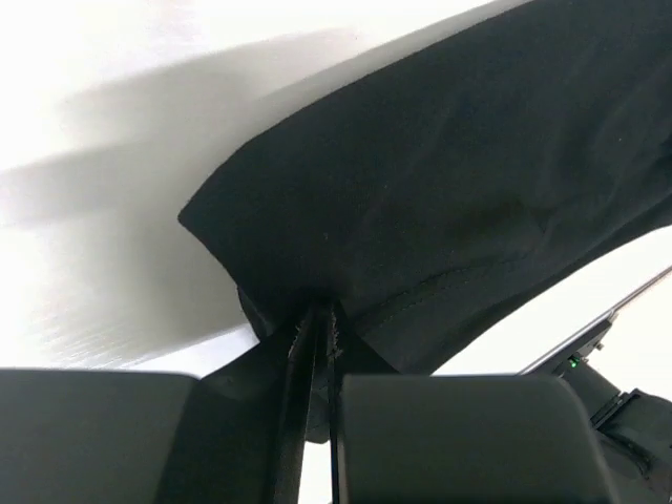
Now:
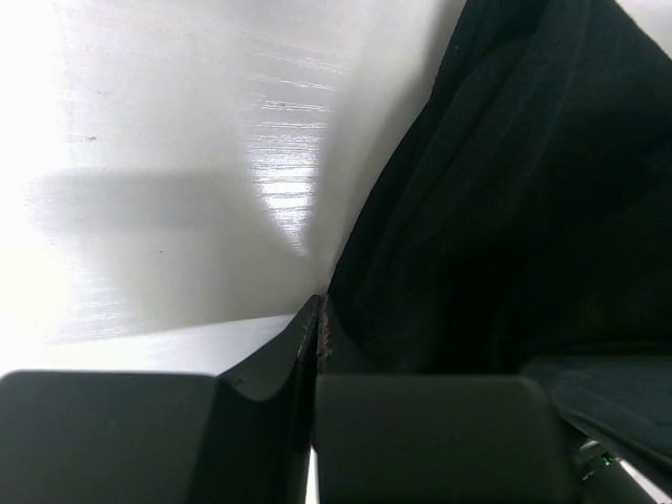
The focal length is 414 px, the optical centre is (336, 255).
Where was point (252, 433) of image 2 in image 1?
on the gripper
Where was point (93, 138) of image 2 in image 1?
out of view
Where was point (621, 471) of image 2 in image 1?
[587, 371]
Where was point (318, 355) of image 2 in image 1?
on the gripper
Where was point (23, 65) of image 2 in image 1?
out of view
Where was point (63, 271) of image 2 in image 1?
out of view
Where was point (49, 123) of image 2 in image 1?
out of view
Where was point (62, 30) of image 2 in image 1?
out of view
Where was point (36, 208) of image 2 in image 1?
out of view
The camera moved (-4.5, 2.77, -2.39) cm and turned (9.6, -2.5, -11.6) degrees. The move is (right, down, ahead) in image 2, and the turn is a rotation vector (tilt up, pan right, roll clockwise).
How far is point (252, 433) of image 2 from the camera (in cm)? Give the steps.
Same point in image 1: it moves with the camera, so can't triangulate
Estimated depth ≈ 4.8 cm
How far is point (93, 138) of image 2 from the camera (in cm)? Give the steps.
Same point in image 1: out of view, so can't triangulate
Estimated depth ≈ 9.3 cm
